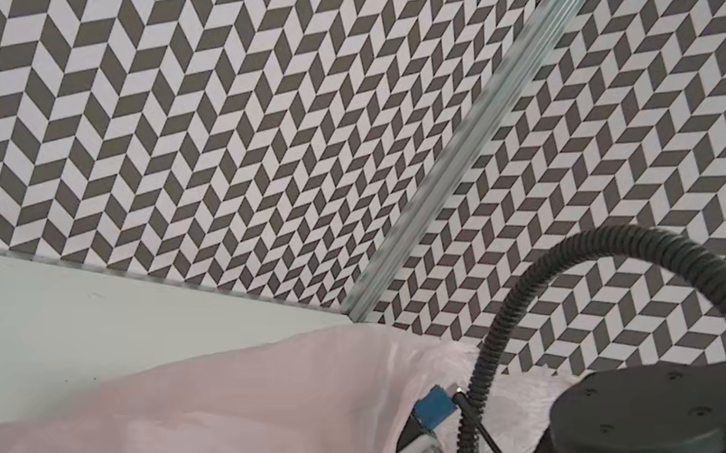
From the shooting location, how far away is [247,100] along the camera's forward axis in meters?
0.599

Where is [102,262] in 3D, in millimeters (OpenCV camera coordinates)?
(-269, 36, 579)

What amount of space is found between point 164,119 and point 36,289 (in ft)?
0.619

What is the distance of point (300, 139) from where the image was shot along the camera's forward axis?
0.666 m

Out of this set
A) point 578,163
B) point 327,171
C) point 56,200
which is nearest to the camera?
point 56,200

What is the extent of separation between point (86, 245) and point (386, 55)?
1.210 ft

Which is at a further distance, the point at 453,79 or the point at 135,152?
the point at 453,79

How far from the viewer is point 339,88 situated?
2.189ft

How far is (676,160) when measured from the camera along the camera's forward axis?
28.26 inches

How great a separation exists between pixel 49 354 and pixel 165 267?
0.239m

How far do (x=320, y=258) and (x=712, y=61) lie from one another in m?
0.466

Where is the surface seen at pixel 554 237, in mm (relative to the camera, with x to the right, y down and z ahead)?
(232, 21, 772)

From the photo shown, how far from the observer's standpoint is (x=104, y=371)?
45.1cm

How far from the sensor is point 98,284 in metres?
0.520

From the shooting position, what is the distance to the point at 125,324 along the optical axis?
496 mm

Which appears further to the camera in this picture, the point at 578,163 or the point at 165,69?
the point at 578,163

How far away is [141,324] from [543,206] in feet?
1.690

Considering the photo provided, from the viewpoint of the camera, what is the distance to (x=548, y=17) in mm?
803

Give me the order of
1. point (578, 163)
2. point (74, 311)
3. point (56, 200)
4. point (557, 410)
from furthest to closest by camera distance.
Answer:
point (578, 163) → point (56, 200) → point (74, 311) → point (557, 410)

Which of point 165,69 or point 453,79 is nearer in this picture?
point 165,69

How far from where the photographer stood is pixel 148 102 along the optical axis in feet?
1.751

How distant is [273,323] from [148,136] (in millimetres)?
264

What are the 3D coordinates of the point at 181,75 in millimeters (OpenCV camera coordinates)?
(-163, -121, 541)
